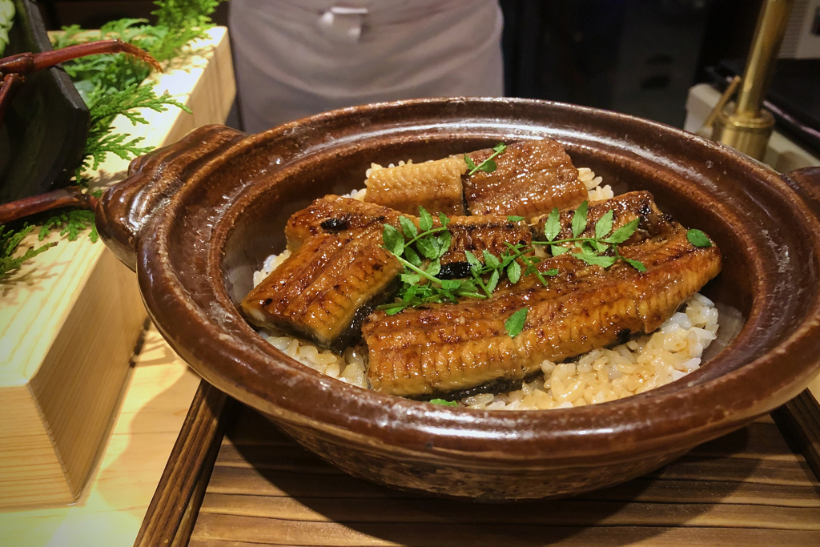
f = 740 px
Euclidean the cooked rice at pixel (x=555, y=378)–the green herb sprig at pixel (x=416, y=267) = 0.073 m.
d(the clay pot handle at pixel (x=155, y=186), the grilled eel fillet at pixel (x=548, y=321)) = 0.171 m.
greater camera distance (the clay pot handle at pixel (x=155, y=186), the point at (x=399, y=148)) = The point at (x=399, y=148).
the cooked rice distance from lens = 0.290 m.
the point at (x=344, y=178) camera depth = 0.374 m.
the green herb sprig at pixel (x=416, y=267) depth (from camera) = 0.311 m.
